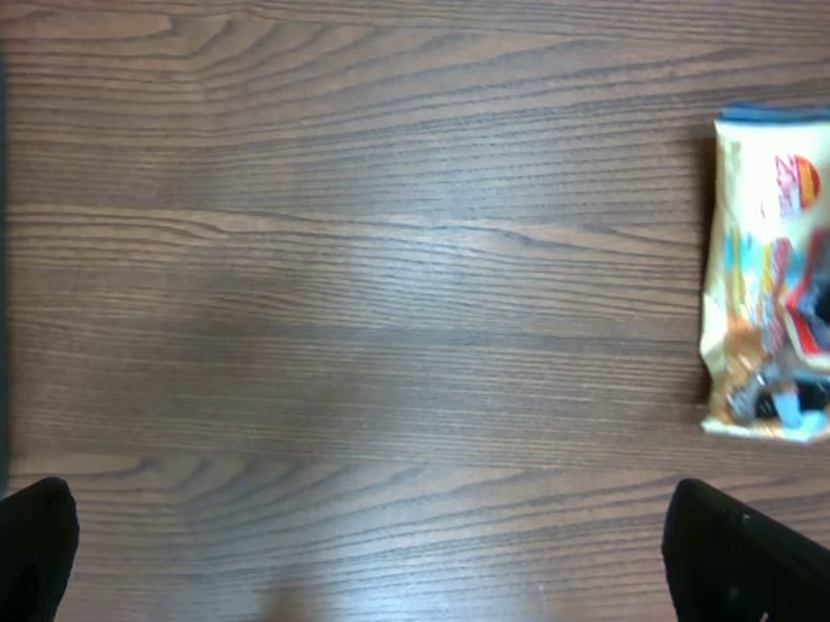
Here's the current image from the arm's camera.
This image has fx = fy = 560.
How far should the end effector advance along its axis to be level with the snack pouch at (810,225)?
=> about 10.6 inches
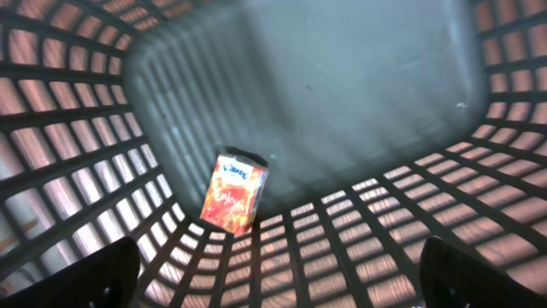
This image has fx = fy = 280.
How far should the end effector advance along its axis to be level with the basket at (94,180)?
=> about 4.3 inches
